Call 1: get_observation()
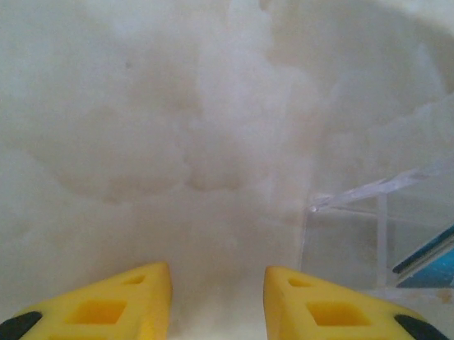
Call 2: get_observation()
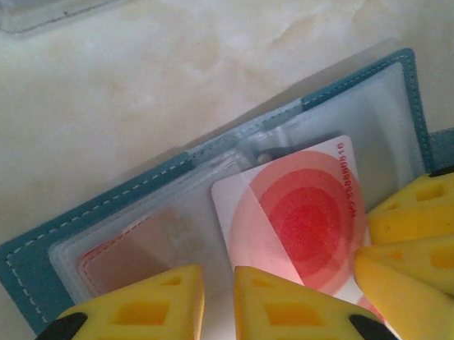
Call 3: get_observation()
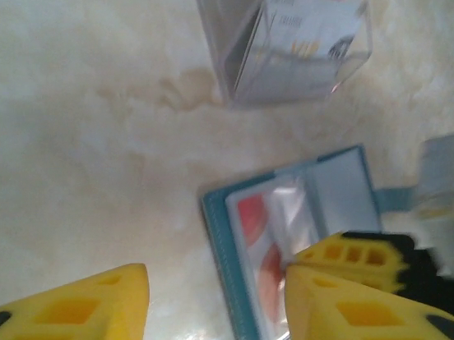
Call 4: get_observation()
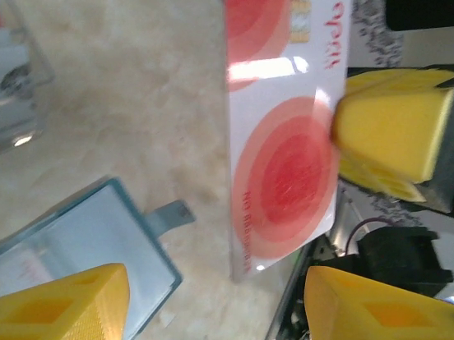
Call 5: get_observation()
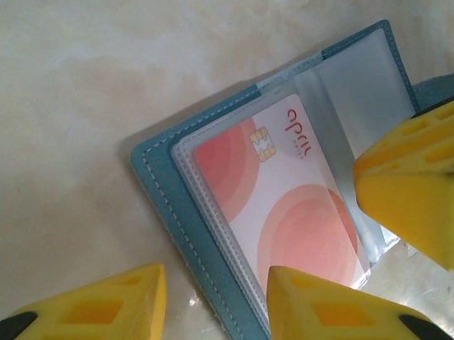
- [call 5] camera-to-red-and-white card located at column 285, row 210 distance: 12 cm
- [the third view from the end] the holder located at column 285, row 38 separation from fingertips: 15 cm
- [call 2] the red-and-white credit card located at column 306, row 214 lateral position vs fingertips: right 3 cm
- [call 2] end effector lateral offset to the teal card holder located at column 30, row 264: left 5 cm
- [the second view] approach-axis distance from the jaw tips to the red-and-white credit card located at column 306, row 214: 2 cm
